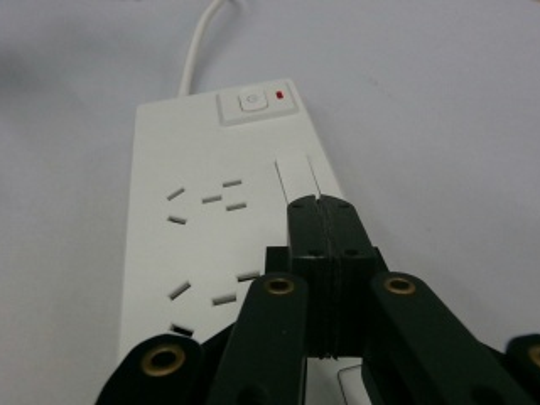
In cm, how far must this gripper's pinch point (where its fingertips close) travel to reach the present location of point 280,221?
2.5

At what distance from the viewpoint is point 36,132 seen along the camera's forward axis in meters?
0.226

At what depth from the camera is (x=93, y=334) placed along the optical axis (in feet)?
0.459

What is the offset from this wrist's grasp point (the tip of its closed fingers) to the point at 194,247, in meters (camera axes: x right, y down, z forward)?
(-0.040, 0.009, 0.020)

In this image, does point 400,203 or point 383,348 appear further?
point 400,203

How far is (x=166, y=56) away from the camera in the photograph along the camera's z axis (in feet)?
0.891

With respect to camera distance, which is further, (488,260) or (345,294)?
(488,260)

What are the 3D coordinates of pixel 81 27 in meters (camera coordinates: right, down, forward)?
(-0.159, -0.148, 0.315)

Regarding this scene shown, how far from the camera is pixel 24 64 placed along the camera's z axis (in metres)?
0.281

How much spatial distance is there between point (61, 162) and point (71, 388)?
12.4cm

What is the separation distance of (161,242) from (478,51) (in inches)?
9.48

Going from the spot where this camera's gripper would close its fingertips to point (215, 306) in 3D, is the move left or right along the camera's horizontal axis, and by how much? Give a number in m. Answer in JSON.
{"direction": "left", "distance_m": 0.031}

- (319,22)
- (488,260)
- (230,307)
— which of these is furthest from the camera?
(319,22)

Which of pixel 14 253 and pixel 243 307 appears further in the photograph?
pixel 14 253

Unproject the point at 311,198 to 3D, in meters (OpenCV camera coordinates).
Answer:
(0.013, -0.001, 0.112)

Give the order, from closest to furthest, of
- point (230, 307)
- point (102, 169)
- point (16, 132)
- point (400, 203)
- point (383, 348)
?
point (383, 348) → point (230, 307) → point (400, 203) → point (102, 169) → point (16, 132)

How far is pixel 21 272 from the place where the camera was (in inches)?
6.35

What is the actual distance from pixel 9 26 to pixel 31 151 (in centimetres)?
19.3

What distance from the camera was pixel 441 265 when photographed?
144mm

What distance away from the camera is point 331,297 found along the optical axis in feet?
0.255

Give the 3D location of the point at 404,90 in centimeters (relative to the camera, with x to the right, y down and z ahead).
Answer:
(8.2, -6.9, 22.1)

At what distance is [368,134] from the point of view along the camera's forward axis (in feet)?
0.649

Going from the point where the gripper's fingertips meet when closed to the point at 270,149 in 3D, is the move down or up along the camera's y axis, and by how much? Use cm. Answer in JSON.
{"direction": "up", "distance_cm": 3.0}

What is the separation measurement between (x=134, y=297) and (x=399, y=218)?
11.2cm

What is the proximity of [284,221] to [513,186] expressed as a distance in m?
0.114

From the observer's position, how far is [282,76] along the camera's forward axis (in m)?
0.241

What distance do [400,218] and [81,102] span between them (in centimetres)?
21.1
